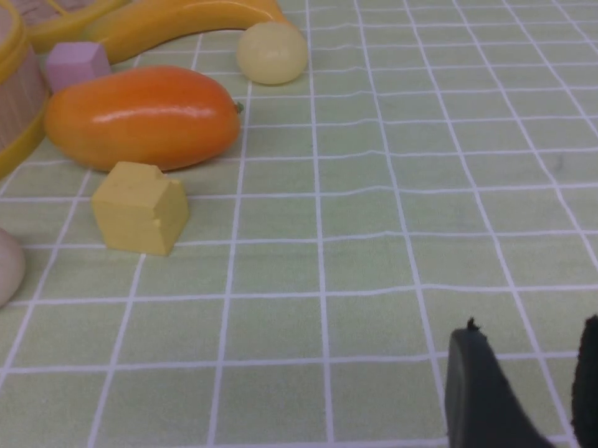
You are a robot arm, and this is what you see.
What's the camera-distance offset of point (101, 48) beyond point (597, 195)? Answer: About 88 millimetres.
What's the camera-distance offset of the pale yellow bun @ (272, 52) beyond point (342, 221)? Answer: About 103 millimetres.
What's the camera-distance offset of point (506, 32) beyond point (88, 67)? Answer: About 97 millimetres.
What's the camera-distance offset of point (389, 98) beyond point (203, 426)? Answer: About 193 millimetres.
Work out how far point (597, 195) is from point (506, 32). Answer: About 227 millimetres.
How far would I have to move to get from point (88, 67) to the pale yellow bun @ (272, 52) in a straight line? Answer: About 132 millimetres.
